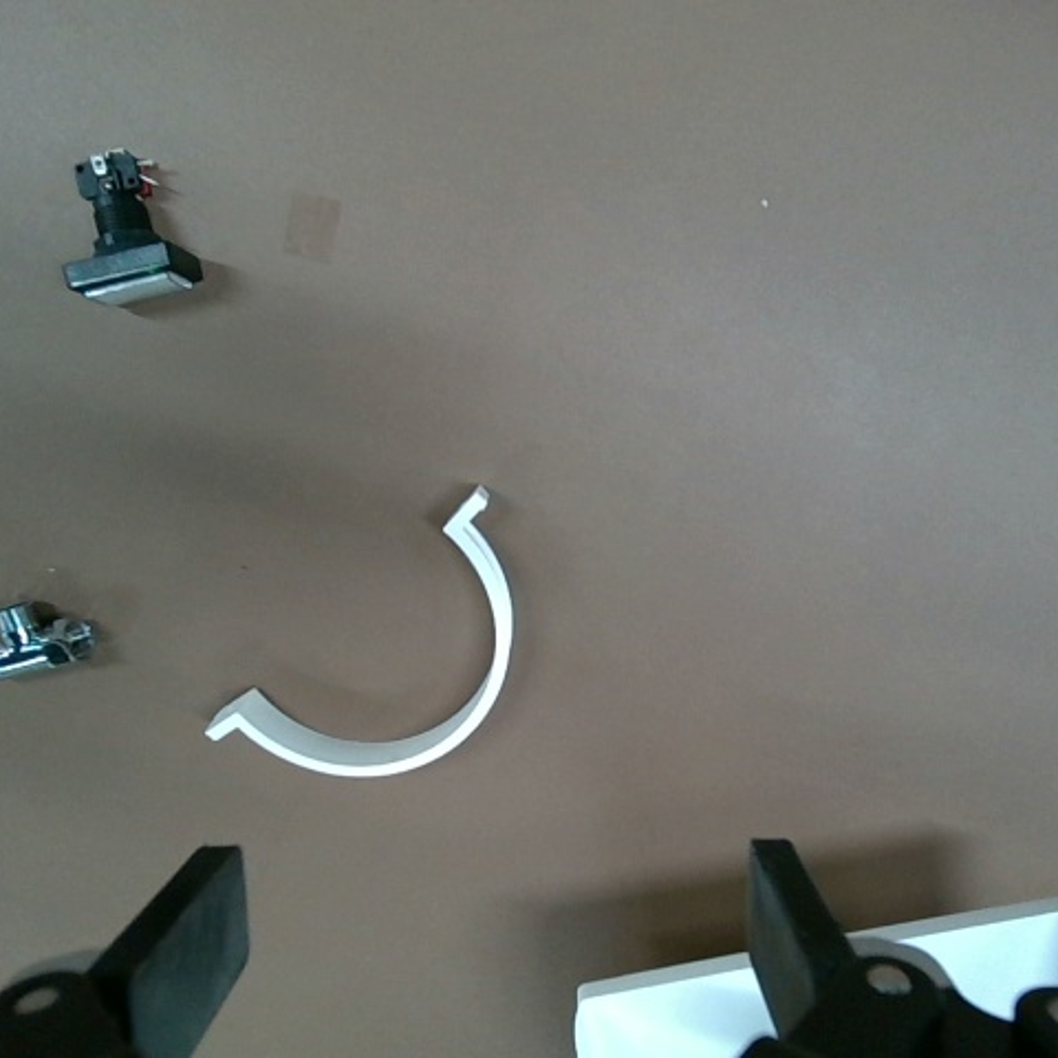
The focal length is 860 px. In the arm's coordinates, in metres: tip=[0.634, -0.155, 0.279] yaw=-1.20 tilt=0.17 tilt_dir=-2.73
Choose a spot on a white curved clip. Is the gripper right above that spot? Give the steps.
White curved clip: at (252, 715)
Where the gripper would land: (530, 519)
Error right in the image ~ -0.149 m
Error up in the image ~ -0.099 m
Image right, in the arm's axes = (cos(yaw), sin(yaw)) = (cos(-1.20), sin(-1.20)) = (0.362, -0.932)
Image up, in the arm's axes = (-sin(yaw), cos(yaw)) = (0.932, 0.362)
Move = error right * image right + error up * image up = -0.149 * (0.362, -0.932) + (-0.099) * (0.932, 0.362) = (-0.146, 0.103) m
Target = tip + move = (0.634, -0.155) + (-0.146, 0.103) = (0.488, -0.052) m
Length of the move = sqrt((-0.146)**2 + 0.103**2) = 0.179 m
Lined up (within 0.02 m)? 0.179 >= 0.02, so no
